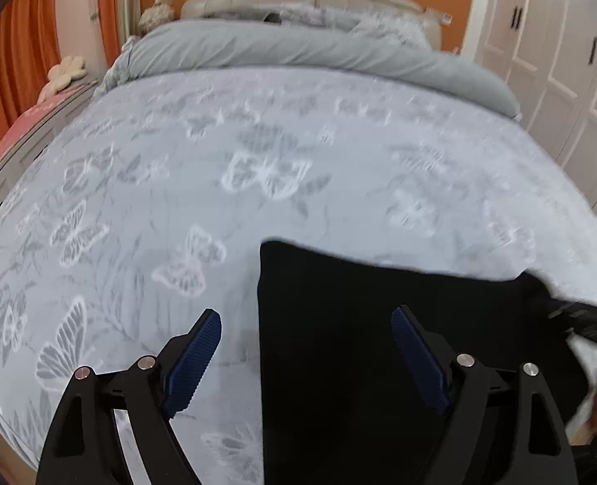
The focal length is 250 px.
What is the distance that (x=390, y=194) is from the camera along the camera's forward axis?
0.304 meters

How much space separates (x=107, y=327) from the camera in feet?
0.583

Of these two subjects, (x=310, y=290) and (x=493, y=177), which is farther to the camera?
(x=493, y=177)

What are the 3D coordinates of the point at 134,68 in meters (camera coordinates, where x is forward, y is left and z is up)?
(0.666, 0.652, 0.681)

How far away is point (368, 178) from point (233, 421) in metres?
0.312

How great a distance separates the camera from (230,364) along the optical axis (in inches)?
6.90

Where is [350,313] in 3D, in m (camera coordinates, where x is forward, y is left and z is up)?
(0.190, -0.040, -0.056)

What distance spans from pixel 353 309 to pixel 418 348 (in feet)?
0.354

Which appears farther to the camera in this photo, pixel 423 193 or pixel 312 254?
pixel 423 193

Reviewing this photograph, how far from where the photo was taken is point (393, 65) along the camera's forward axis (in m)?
0.677

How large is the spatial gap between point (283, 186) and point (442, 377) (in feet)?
0.889

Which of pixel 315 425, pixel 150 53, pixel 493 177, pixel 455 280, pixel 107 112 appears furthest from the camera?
pixel 150 53

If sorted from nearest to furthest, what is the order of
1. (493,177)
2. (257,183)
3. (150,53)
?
(257,183), (493,177), (150,53)

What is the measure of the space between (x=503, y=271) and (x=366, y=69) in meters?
0.781

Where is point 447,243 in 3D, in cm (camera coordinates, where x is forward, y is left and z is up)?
(25.9, -17.2, -0.2)

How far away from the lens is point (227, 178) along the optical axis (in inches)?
12.16

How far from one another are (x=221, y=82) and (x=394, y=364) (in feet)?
2.433

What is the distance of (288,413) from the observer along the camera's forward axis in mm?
145

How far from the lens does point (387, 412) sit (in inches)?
5.69

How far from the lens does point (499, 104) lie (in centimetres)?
67.1

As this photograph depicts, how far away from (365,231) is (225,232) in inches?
5.77

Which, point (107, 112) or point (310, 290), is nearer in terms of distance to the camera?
point (310, 290)

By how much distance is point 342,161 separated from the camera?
0.344 meters
